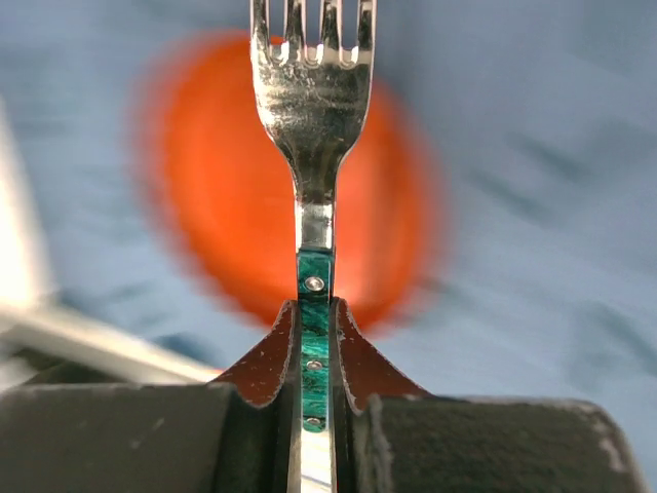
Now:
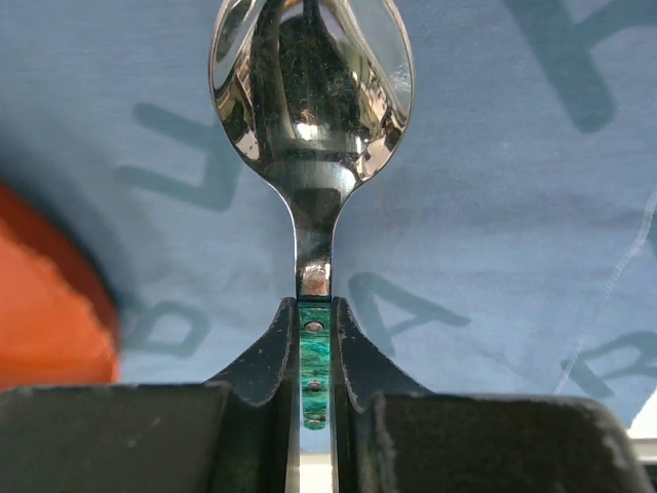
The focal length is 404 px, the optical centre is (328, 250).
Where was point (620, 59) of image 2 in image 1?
out of view
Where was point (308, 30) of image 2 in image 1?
out of view
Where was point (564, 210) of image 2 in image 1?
out of view
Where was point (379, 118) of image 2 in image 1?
out of view
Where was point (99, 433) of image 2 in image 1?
on the gripper
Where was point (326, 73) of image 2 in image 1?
out of view
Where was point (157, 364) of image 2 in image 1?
[402, 331]
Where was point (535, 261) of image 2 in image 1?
out of view
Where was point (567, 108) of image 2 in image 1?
out of view
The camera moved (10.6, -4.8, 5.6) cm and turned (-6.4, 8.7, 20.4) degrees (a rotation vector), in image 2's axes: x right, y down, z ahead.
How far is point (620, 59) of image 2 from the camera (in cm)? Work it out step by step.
Same point in image 1: out of view, so can't triangulate
Depth ≈ 10.8 cm
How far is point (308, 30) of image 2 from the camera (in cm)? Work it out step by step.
Same point in image 1: out of view, so can't triangulate
Depth ≈ 9.2 cm
